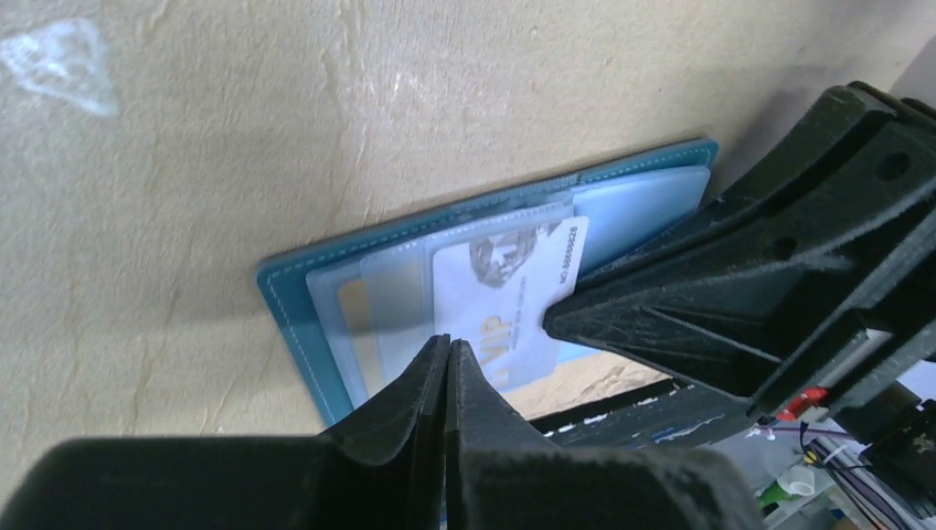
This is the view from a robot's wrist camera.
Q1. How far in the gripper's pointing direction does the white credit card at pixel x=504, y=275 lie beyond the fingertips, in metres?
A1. 0.025

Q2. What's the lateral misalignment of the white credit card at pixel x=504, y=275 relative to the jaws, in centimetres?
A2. 1.8 to the right

